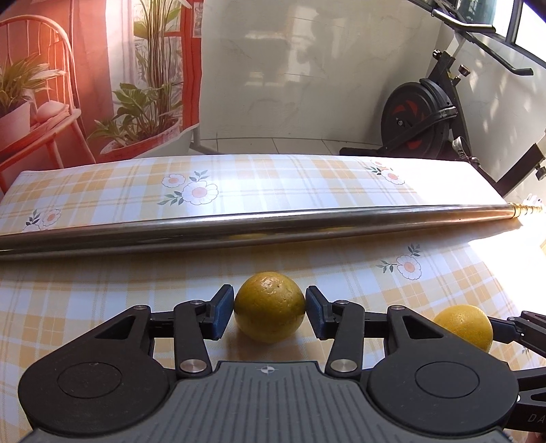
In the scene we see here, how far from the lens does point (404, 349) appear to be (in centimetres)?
6.2

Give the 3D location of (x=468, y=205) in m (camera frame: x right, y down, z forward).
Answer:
(0.278, -0.035, 0.275)

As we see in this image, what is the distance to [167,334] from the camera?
0.304ft

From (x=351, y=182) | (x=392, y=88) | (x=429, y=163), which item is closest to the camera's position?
(x=351, y=182)

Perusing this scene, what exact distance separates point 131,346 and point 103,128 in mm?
810

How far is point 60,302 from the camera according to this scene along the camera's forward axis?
15.4cm

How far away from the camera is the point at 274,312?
137 mm

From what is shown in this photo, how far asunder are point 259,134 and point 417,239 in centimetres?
119.0

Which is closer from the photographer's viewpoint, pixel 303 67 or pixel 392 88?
pixel 303 67

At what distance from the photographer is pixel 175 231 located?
193 mm

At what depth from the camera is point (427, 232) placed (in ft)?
0.860

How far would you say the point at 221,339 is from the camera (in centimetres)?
16.3

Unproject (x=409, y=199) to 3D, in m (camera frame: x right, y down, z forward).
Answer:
(0.189, -0.042, 0.304)

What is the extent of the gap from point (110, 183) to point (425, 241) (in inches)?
14.70

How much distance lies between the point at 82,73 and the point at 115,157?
320mm

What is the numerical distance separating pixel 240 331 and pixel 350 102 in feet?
4.636

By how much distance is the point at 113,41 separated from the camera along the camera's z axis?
466mm

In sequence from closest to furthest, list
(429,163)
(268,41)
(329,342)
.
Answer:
(329,342), (429,163), (268,41)

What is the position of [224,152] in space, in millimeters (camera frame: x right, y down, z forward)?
(-215, -386, 1201)

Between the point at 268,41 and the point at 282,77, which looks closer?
the point at 268,41

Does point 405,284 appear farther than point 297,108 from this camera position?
No

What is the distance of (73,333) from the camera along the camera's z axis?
5.56 inches

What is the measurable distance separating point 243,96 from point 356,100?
63.0cm
